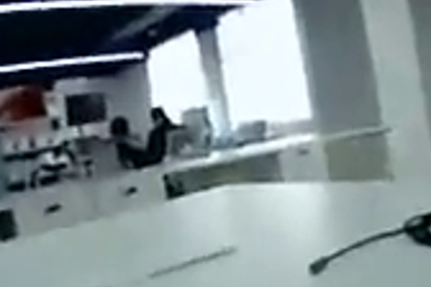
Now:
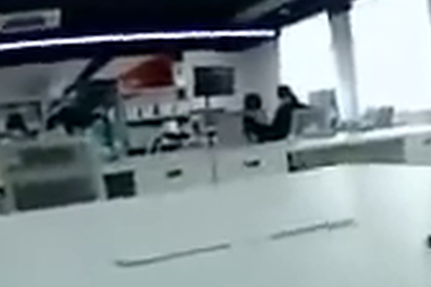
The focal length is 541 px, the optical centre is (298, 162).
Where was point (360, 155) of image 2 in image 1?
[237, 173]
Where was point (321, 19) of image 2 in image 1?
[189, 37]
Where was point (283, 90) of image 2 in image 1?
[156, 113]
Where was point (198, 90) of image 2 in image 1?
[71, 119]
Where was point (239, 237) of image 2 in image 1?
[120, 277]
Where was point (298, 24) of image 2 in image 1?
[166, 44]
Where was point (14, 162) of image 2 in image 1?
out of view
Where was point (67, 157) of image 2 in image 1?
out of view
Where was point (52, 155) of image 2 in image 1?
out of view
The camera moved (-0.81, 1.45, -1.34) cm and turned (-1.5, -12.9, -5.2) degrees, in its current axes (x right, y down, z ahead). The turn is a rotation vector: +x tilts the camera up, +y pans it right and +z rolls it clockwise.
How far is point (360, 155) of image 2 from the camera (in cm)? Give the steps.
Same point in image 1: (237, 173)
Lens distortion: small
With the camera's turn undone = (237, 173) rotated by (1.5, 12.9, 5.2) degrees = (359, 159)
Shift in y = 159 − 155 = 4 px, too small to triangulate
Depth ≈ 344.0 cm
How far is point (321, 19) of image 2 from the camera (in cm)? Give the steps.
Same point in image 1: (189, 37)
Lens distortion: too large to triangulate
Depth ≈ 617.1 cm
